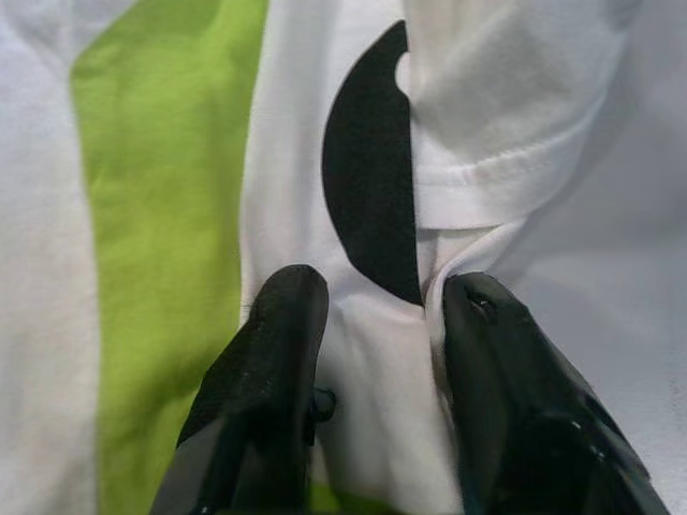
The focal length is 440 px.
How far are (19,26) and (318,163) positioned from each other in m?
0.086

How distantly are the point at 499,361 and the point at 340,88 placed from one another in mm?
80

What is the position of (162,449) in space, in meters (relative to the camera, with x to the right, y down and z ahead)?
(-0.036, 0.037, 0.084)

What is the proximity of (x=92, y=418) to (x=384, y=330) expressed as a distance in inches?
2.41

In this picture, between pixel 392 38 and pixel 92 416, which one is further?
pixel 392 38

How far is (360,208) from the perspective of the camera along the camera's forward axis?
4.21 inches

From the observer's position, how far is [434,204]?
0.103 metres

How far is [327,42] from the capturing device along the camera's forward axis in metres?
0.115

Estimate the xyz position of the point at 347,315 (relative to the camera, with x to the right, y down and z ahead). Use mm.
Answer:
(0, 13, 102)

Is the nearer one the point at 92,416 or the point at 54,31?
the point at 92,416

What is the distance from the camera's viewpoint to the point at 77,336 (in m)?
0.090

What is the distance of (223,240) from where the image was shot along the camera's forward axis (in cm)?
10.0

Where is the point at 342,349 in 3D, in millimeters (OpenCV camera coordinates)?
(-1, 20, 100)

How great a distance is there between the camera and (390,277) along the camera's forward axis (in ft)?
0.337

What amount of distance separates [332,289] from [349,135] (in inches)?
1.55

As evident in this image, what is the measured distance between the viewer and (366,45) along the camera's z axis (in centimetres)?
11.3

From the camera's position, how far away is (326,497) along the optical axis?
90mm

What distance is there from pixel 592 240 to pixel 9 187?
140mm

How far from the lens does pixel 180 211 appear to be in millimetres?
99

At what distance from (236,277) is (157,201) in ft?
0.084
